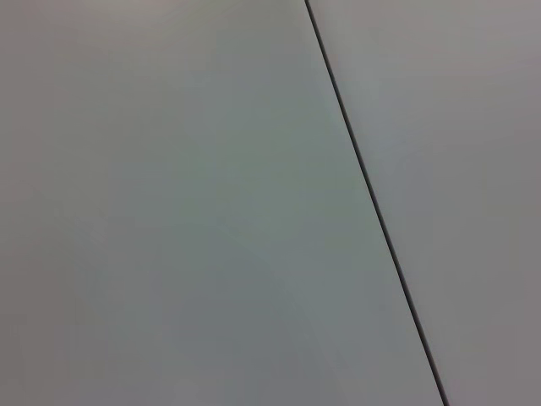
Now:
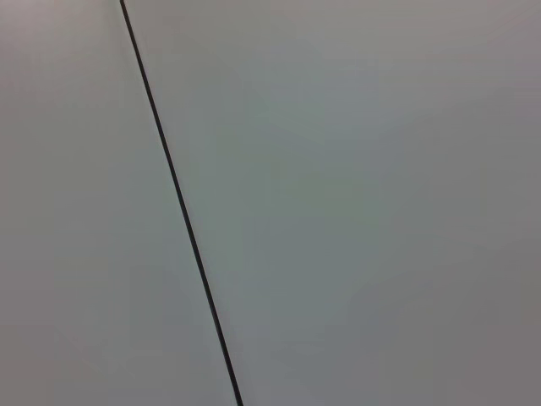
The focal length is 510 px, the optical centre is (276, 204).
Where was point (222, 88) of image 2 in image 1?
[384, 17]
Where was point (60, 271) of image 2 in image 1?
[249, 171]
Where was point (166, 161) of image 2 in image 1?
[333, 84]
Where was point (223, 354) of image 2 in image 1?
[390, 251]
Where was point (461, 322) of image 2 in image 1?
out of view
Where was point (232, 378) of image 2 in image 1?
[399, 271]
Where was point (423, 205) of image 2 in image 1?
out of view
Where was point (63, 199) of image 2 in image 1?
[247, 112]
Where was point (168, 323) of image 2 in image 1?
[341, 221]
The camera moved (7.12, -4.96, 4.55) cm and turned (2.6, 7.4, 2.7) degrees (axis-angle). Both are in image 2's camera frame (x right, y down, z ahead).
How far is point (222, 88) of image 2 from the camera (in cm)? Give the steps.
Same point in image 1: (384, 17)
Lens distortion: small
Without the rotation = (384, 17) rotated by (-2.6, -7.4, -2.7) degrees = (307, 43)
Disparity in x = 307 - 222 = 85 px
Pixels from centre = 307 - 276 = 31 px
Depth = (focal length · move right - pixels from centre · move ahead) / disparity = (510 · 7.12 - 31 · 4.55) / 85 = (3631.2 - 141.05) / 85 = 3490.15 / 85 = 41.1 cm
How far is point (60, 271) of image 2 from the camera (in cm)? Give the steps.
Same point in image 1: (249, 171)
Lens distortion: small
Without the rotation = (249, 171) rotated by (-2.6, -7.4, -2.7) degrees = (181, 197)
Disparity in x = 181 - 60 = 121 px
Pixels from centre = 181 - 276 = -95 px
Depth = (focal length · move right - pixels from centre · move ahead) / disparity = (510 · 7.12 - (-95) · 4.55) / 121 = (3631.2 - (-432.25)) / 121 = 4063.45 / 121 = 33.6 cm
